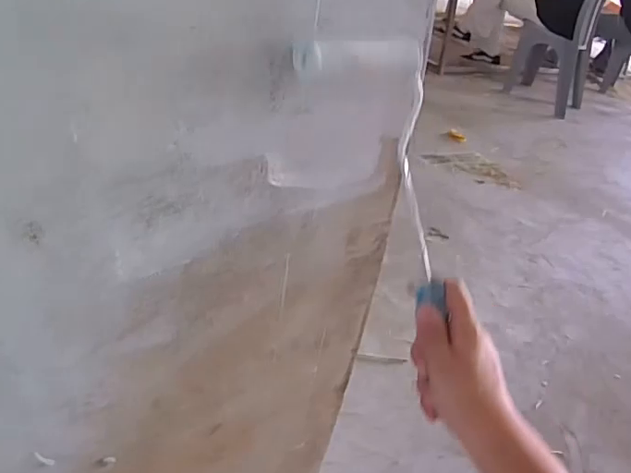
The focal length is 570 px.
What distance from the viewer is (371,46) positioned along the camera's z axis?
42.1 centimetres

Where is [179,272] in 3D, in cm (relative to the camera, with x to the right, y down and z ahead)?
(-10.5, 2.7, 43.2)

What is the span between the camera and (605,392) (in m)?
1.168

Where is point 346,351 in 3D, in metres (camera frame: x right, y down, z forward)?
(0.036, 0.129, 0.637)

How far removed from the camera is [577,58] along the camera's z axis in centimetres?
290.4

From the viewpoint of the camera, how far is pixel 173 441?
55.6cm

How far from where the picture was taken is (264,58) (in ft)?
1.240

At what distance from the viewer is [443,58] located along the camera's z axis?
3144 millimetres

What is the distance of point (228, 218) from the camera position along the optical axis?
43.3 cm

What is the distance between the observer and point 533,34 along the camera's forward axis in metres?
2.932

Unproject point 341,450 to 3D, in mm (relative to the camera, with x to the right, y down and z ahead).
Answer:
(56, 381, 979)

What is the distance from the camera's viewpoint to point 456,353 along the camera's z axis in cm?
39.1
